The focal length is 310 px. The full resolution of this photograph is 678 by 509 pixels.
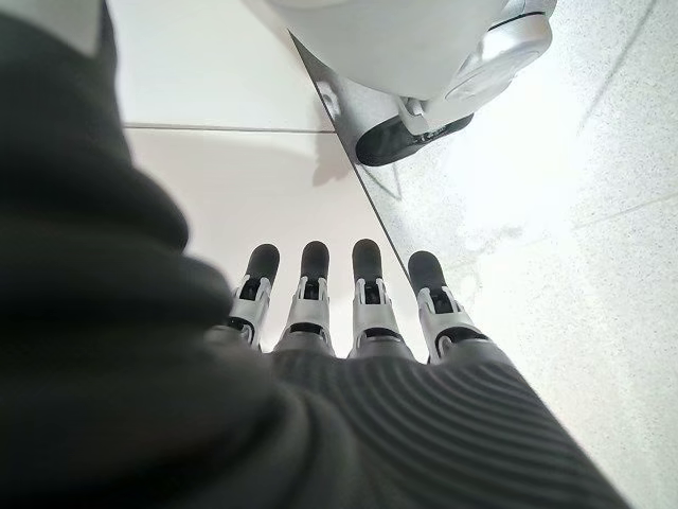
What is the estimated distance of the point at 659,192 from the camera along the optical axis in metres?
0.419

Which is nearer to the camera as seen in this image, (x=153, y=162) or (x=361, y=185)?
(x=153, y=162)

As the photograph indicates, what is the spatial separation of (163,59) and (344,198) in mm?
245

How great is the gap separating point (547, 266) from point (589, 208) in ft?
0.328

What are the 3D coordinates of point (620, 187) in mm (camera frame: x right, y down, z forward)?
(431, -98, 434)

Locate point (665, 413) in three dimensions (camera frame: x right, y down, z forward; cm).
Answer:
(57.2, 25.1, 48.6)

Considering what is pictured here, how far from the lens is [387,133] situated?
47.4 centimetres

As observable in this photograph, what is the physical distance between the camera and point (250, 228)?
235mm

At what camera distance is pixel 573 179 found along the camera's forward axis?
45.1 centimetres

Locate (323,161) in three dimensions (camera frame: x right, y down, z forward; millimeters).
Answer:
(16, -123, 404)

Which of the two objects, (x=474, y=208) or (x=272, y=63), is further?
(x=474, y=208)

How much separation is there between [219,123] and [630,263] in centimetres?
58.6

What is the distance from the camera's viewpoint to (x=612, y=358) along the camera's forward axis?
494 millimetres

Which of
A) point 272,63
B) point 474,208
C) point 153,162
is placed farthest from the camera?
point 474,208

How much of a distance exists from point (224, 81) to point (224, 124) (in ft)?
0.183

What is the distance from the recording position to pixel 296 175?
1.074 feet

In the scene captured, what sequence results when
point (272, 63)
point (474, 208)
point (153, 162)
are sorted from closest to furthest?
point (153, 162) < point (272, 63) < point (474, 208)

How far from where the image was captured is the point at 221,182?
0.229 m

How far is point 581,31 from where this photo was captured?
0.403 m

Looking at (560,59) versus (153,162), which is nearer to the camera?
(153,162)

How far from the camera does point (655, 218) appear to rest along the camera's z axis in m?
0.428

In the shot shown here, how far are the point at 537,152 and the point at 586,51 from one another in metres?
0.134

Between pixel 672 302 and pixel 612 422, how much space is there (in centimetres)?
22.4
